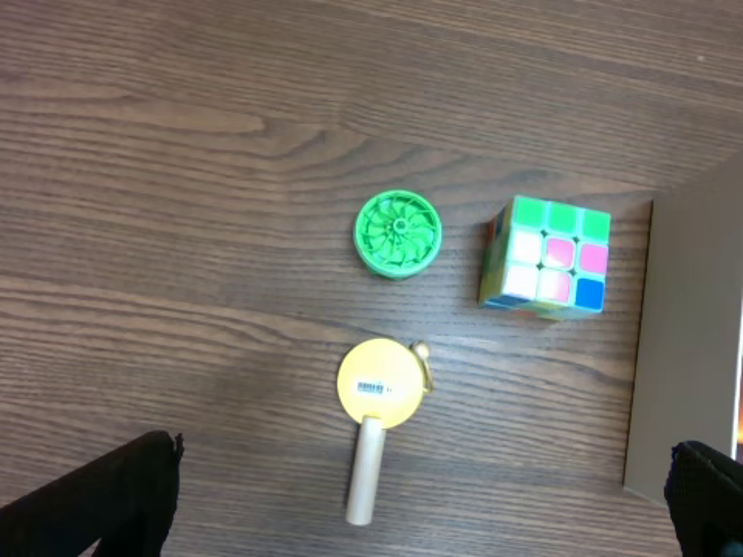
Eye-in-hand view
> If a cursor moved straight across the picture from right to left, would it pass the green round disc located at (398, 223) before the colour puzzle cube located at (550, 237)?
no
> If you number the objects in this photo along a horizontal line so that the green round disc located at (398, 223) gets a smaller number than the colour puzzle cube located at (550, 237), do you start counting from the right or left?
left
